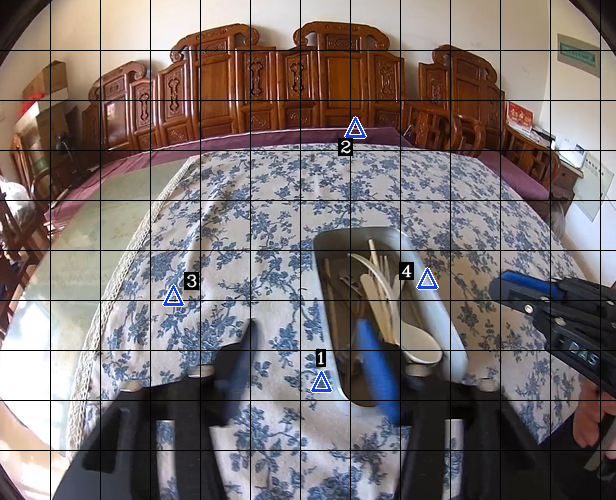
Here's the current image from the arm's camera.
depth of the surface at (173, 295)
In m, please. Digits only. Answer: 0.291
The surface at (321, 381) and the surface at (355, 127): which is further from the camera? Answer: surface at (355, 127)
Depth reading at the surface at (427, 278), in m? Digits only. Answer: 0.247
